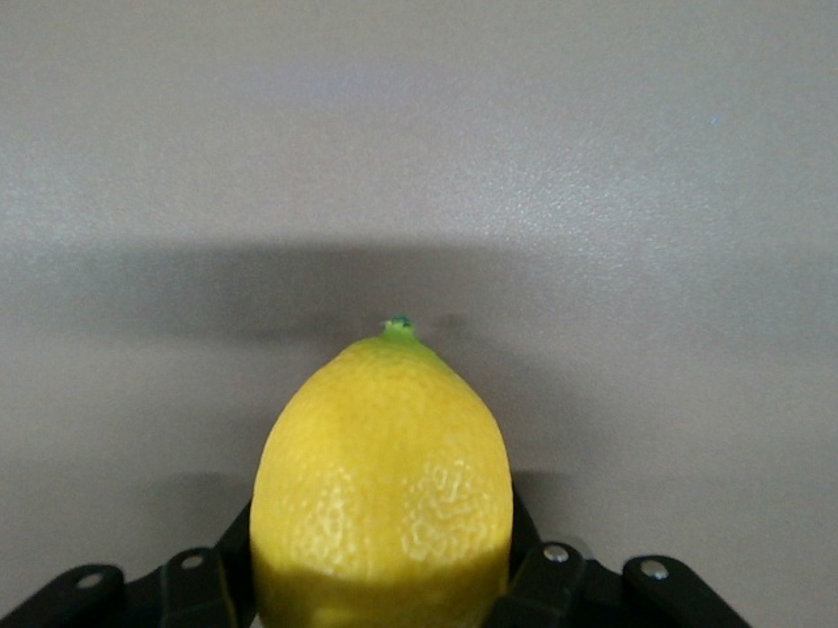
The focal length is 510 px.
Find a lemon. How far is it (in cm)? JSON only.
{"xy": [382, 504], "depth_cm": 10.7}
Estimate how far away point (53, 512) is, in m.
0.172
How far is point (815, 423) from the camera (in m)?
0.157
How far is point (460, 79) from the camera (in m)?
0.149
